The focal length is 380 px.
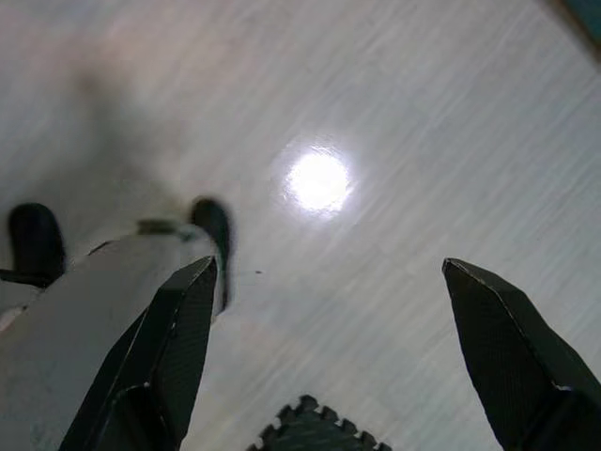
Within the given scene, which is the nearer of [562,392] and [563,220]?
[562,392]

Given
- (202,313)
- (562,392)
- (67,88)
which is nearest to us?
(562,392)

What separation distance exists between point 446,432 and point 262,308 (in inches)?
16.48

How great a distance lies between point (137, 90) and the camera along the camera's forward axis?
568 mm

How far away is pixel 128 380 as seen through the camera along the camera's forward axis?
6.7 centimetres

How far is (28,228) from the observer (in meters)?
0.557

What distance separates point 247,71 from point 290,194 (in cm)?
19.7

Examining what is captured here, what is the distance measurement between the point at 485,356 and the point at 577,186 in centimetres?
75.3

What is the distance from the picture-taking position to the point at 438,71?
619mm

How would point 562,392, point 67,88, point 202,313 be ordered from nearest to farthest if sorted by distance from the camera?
point 562,392, point 202,313, point 67,88

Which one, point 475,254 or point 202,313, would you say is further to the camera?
point 475,254

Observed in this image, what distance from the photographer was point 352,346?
65.8 centimetres

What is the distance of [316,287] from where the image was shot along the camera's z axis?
25.16 inches

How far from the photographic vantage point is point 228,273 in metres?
0.620

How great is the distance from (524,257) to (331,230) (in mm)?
358

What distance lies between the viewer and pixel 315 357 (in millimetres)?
650

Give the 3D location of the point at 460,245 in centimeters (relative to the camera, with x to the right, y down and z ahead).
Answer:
(27.9, 4.5, 66.4)

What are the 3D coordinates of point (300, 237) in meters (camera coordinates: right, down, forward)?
(0.000, 0.029, 0.628)

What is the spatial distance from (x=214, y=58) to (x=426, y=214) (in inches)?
16.59

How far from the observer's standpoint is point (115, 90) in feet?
1.853

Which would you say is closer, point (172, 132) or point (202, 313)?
point (202, 313)

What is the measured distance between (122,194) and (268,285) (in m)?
0.266

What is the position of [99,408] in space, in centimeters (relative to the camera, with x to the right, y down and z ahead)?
(-3.3, 3.1, 6.4)
